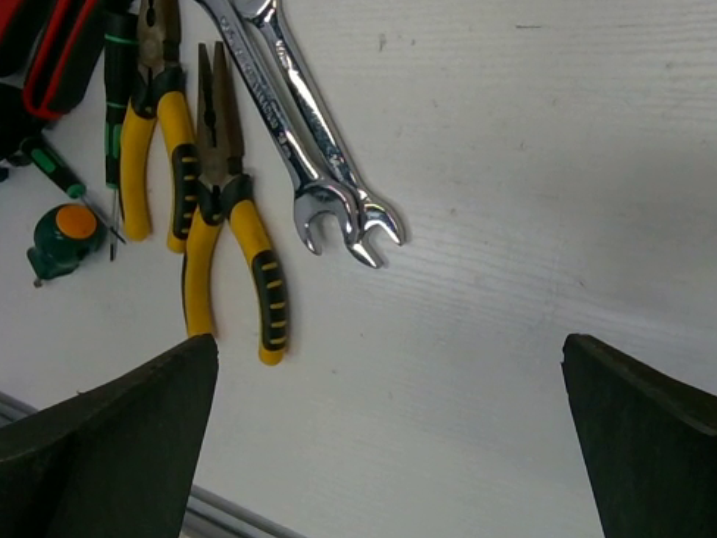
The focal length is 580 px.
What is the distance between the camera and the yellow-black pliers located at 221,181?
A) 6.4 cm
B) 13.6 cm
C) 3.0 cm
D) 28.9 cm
D
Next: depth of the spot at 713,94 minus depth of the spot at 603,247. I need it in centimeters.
-2.9 cm.
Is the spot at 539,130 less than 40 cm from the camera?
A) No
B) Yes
B
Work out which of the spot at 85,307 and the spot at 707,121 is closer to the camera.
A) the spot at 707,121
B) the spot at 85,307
A
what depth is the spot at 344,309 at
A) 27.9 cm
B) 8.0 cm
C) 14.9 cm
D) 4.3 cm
A
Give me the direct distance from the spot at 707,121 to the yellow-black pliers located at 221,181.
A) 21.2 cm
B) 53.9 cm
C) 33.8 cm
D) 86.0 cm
A
